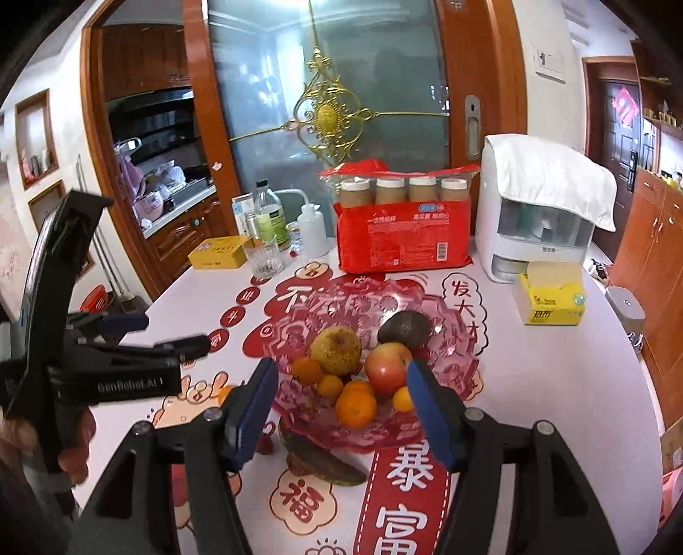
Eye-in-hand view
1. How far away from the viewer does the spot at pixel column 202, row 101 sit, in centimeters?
~51.9 cm
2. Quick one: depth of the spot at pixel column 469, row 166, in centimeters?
~44.2 cm
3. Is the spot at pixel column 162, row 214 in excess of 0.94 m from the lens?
Yes
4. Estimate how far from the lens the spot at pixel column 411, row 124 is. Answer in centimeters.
~50.6 cm
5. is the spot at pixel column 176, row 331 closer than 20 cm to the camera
No
